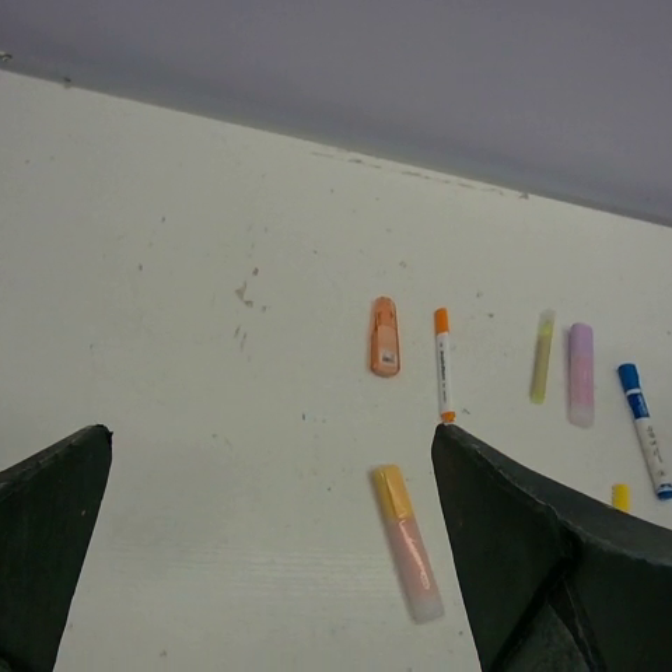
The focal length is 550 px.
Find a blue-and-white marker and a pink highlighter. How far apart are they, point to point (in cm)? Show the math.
Blue-and-white marker: at (627, 371), depth ≈ 58.7 cm
Pink highlighter: at (581, 367), depth ≈ 56.6 cm
Gap in the image plane ≈ 6.2 cm
Depth gap = 58.7 - 56.6 = 2.1 cm
Distance = sqrt(gap in the image plane^2 + depth gap^2) = sqrt(6.2^2 + 2.1^2) = 6.5 cm
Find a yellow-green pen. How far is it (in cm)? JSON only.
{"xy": [546, 321], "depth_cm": 60.2}
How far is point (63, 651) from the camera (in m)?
0.342
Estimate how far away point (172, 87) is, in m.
0.620
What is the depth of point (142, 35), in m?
0.574
